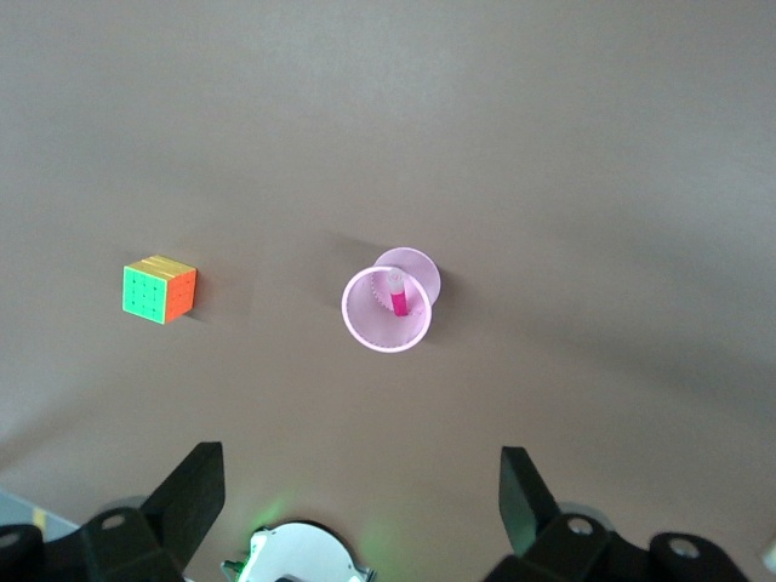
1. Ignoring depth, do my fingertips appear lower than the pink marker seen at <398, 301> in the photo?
Yes.
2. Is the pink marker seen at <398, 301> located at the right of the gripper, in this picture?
Yes.
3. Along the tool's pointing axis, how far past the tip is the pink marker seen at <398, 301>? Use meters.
0.340
